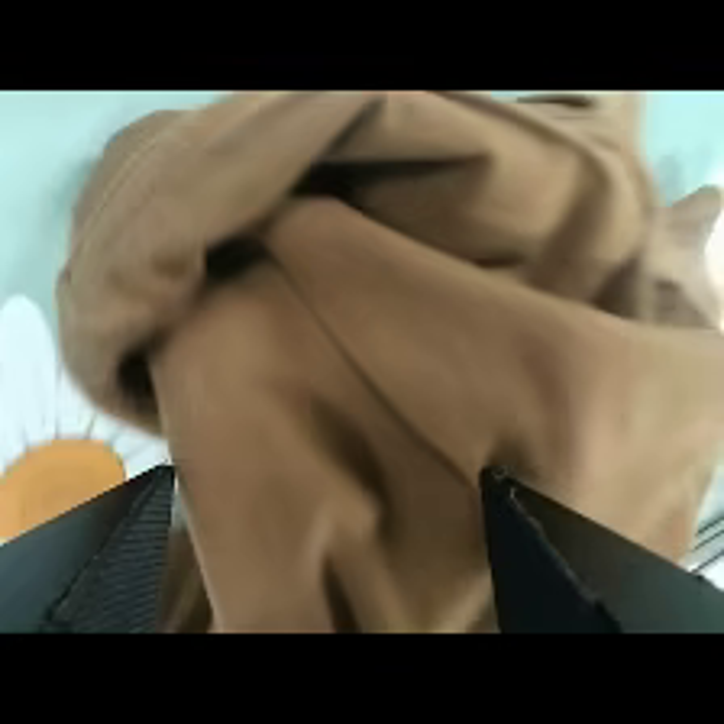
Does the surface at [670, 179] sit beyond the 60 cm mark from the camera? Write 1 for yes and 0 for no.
0
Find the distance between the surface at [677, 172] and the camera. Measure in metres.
0.322 m
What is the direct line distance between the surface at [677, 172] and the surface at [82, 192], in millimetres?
246 mm
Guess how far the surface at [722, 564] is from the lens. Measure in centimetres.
49.5 cm
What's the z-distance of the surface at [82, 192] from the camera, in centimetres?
18.9 cm
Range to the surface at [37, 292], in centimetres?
19.2 cm
